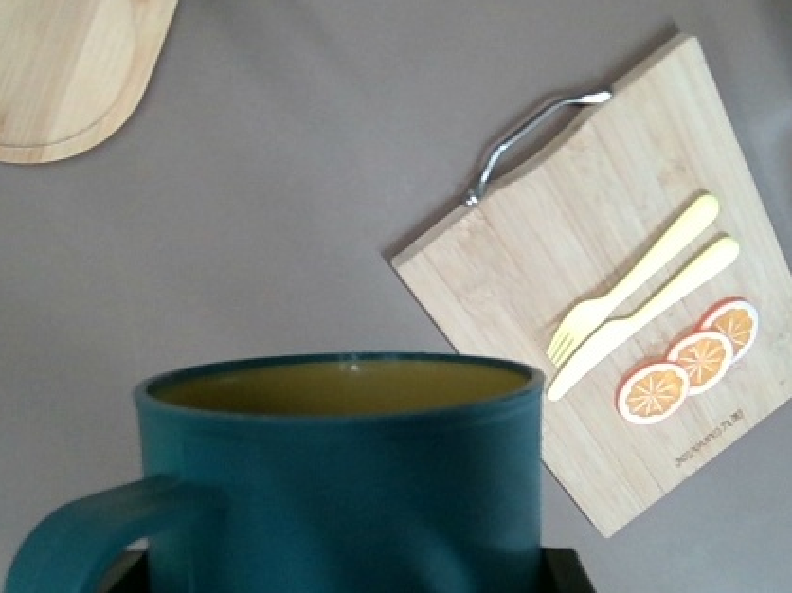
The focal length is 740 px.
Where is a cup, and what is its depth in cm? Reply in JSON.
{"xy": [336, 508], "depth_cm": 10.7}
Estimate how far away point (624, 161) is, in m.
0.479
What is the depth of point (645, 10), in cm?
45.8
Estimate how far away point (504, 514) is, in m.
0.120
